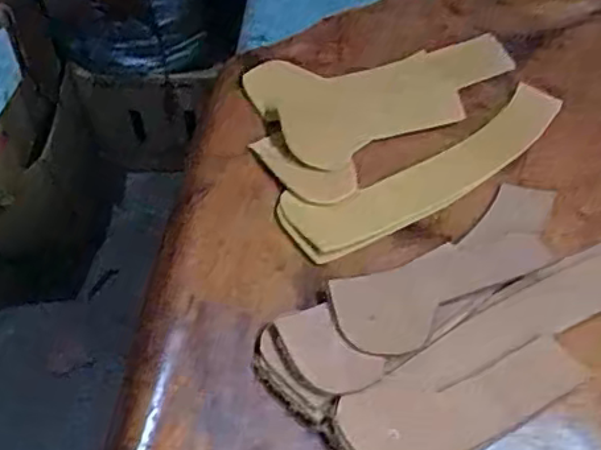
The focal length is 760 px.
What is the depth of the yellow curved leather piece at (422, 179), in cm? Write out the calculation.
Opposite edges: (284, 231), (562, 104)
Actual span ≈ 20.1 cm
Span in pixels = √((562 - 284)² + (231 - 104)²) = 306 px
Distance = focal length · actual span / span in pixels = 760 · 20.1 / 306 = 49.9 cm
